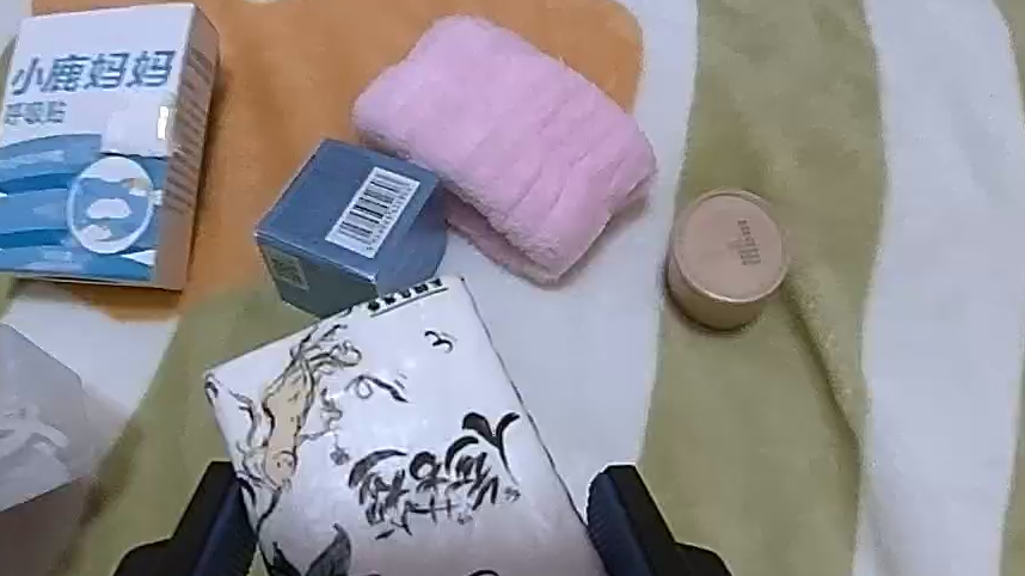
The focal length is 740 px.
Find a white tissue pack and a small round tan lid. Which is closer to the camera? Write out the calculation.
White tissue pack: pixel (425, 551), depth ≈ 9.8 cm
Small round tan lid: pixel (724, 249), depth ≈ 18.9 cm
Depths: 9.8 < 18.9
Closer: white tissue pack
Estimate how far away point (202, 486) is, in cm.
10.5
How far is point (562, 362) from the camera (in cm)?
19.8
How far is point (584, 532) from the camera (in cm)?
10.0
